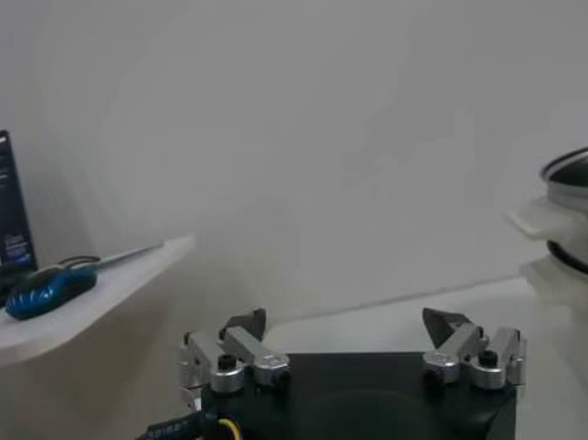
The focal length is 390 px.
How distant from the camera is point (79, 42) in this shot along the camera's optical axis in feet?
2.221

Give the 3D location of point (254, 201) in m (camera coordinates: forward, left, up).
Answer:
(0.688, 0.066, 0.032)

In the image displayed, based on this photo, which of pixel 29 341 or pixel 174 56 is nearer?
pixel 29 341

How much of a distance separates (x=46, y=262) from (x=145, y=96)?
0.377m

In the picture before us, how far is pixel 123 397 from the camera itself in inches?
33.38

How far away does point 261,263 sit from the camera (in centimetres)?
71.6

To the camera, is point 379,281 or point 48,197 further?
point 48,197

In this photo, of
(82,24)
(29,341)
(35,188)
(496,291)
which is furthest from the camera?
(35,188)

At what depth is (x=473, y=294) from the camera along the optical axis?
0.624m

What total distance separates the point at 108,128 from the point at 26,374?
564mm

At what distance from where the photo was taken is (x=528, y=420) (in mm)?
354

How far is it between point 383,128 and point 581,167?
289 millimetres

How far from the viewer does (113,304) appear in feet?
1.360

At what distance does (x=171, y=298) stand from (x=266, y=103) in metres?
0.404

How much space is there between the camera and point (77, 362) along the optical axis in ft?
2.737

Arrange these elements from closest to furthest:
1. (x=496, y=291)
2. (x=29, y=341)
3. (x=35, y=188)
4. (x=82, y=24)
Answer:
(x=29, y=341), (x=496, y=291), (x=82, y=24), (x=35, y=188)

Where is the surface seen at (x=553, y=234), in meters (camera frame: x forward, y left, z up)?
(0.294, -0.206, -0.012)

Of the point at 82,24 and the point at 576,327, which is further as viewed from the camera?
the point at 82,24

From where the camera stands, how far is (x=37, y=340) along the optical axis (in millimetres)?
337

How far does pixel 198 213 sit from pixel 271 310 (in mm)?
222

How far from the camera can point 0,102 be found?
0.727 metres

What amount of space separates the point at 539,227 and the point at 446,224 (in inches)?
13.40

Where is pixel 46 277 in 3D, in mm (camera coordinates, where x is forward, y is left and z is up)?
(432, 260, -61)
